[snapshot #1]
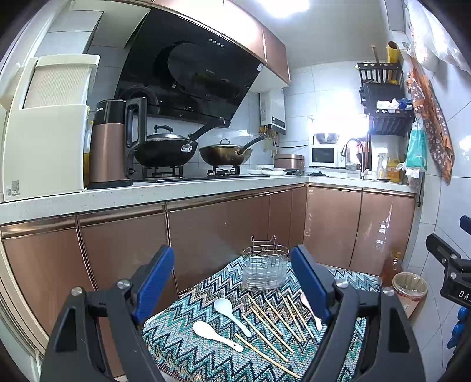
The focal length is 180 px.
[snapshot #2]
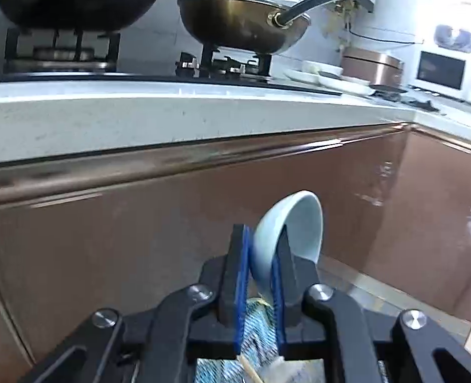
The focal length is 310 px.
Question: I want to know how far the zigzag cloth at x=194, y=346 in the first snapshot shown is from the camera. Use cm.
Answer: 29.5 centimeters

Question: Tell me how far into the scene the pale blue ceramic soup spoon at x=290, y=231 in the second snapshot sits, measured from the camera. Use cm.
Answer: 12.3 centimeters

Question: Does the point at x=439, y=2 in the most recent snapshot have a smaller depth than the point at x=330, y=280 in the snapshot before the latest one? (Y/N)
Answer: N

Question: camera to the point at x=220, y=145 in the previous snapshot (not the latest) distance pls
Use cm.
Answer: 95.6 centimeters

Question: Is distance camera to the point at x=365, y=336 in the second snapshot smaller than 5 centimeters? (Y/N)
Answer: N

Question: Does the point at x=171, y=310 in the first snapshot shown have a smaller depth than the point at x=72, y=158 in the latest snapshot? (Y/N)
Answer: N

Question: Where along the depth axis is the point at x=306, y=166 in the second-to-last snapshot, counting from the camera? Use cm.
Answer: 185.2 centimeters

